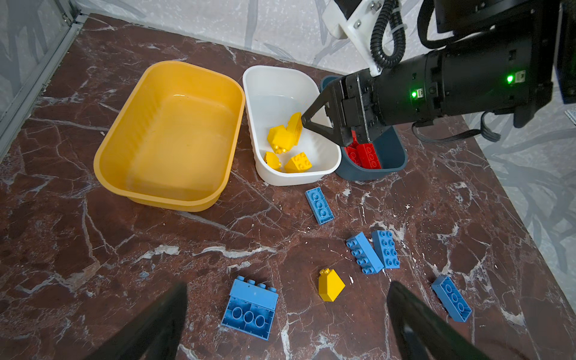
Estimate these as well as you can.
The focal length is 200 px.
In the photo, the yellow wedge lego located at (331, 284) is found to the right of the gripper.
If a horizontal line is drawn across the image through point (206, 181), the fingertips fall below it.
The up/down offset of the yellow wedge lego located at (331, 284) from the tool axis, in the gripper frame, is 182 millimetres down.
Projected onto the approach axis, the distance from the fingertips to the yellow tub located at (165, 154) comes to 267 millimetres.
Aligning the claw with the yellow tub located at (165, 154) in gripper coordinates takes 203 millimetres to the left and 31 millimetres down.
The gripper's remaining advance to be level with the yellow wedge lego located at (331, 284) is 145 millimetres.
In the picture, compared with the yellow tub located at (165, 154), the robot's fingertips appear lower.
